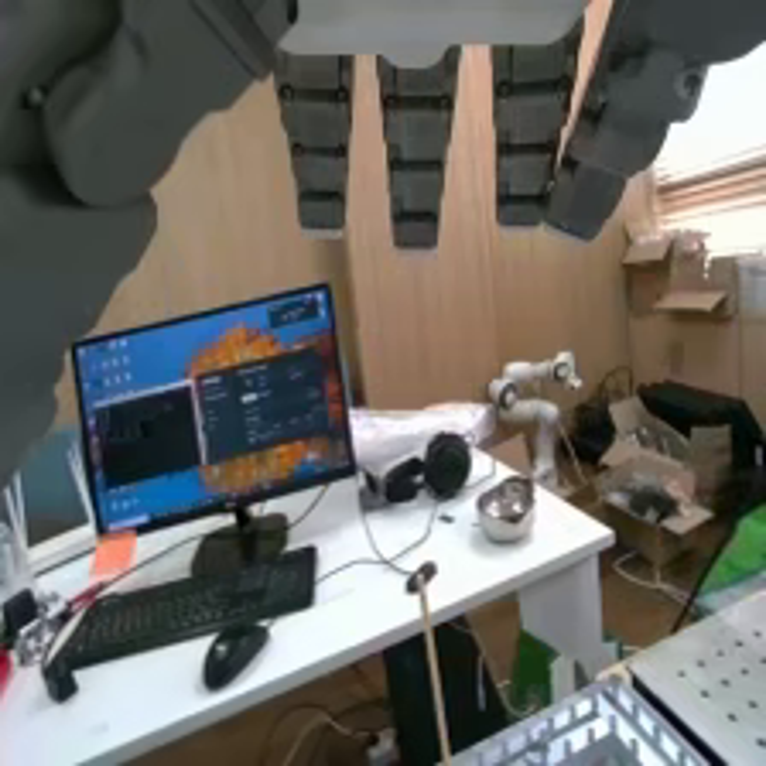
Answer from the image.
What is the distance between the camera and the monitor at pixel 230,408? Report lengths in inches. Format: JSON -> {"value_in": 39.6}
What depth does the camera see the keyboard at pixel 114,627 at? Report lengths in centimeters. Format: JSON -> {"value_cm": 83.1}
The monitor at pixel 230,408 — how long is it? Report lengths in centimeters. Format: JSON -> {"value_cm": 53.6}
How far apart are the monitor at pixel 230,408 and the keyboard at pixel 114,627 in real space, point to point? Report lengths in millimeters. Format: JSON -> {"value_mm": 369}
